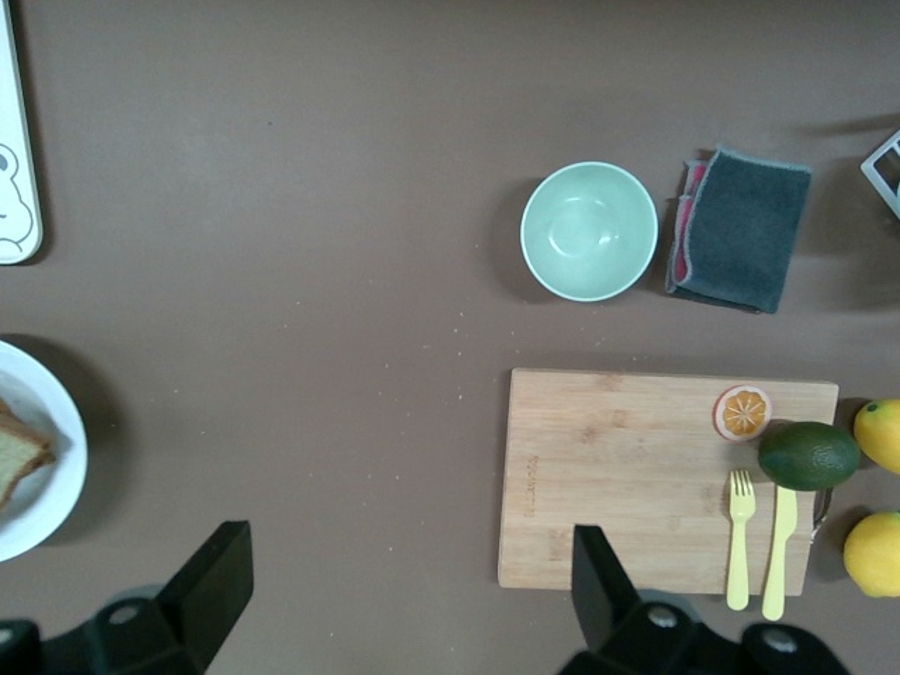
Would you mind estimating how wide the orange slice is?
56 millimeters, roughly.

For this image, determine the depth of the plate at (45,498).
Looks like 548 millimeters.

